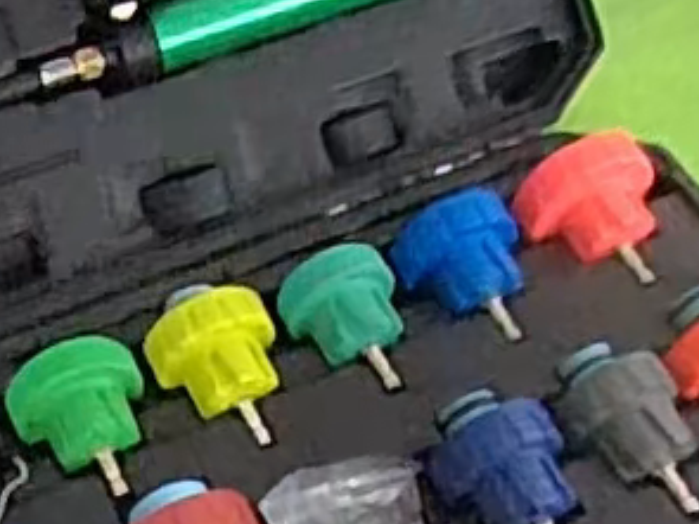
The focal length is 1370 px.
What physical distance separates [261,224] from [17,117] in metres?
0.130

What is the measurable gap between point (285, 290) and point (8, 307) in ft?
0.437

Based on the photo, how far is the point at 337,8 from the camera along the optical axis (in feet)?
2.294

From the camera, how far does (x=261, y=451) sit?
60.6cm

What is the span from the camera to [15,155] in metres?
0.651

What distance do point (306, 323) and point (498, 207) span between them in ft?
0.355

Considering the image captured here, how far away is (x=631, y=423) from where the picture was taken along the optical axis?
0.604 meters

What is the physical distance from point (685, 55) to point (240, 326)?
0.365 m

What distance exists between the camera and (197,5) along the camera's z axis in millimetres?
675

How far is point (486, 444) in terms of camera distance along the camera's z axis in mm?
597

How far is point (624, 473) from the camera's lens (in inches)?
23.72

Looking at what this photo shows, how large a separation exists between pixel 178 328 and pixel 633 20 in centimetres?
40.0

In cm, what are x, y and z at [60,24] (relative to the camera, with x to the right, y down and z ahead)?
(-14.0, -11.5, 65.6)

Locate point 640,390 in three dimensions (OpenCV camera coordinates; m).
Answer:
(0.124, 0.055, 0.605)

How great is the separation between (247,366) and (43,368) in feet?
0.303

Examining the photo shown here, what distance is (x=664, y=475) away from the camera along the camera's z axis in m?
0.603

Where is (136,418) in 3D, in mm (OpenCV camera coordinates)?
(-96, 70, 605)

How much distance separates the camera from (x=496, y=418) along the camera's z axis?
1.963ft
